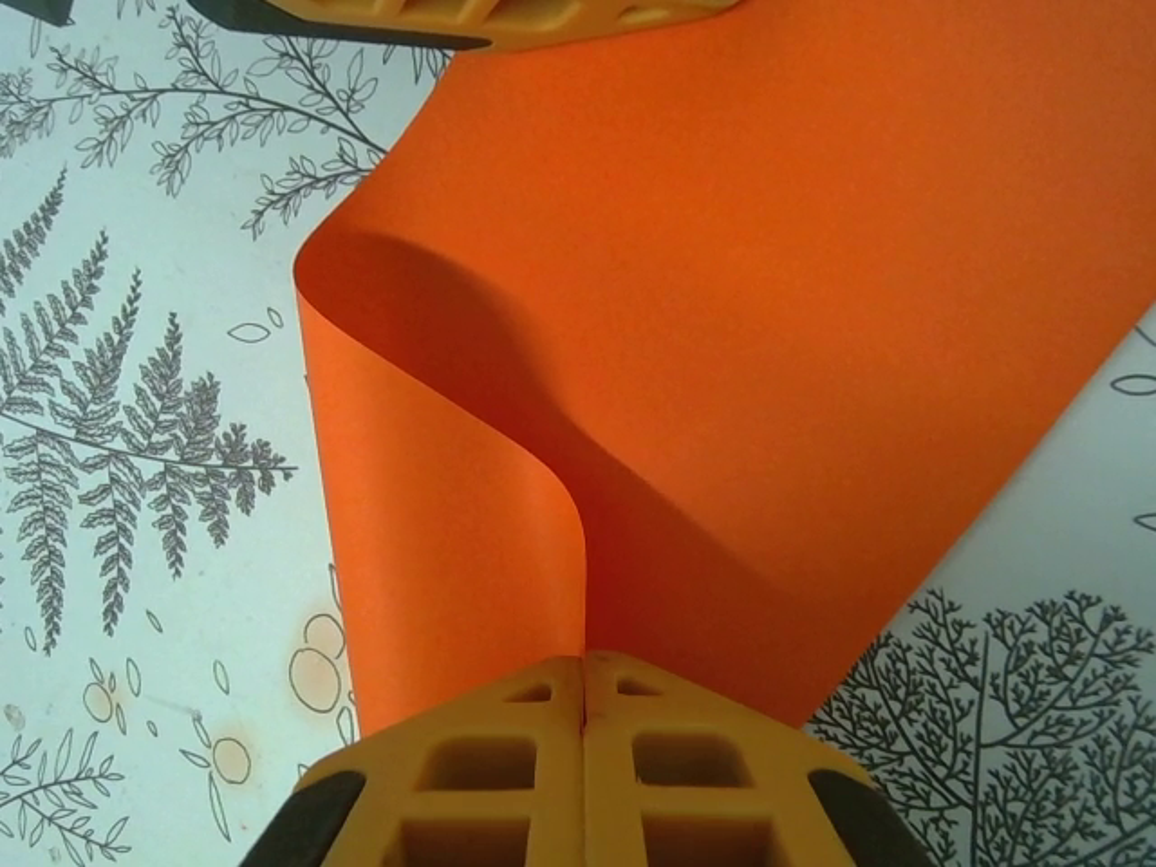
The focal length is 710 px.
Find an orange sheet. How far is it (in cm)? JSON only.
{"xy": [696, 316], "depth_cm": 9.4}
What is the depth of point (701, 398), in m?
0.09
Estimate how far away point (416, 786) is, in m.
0.06
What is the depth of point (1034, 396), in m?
0.08
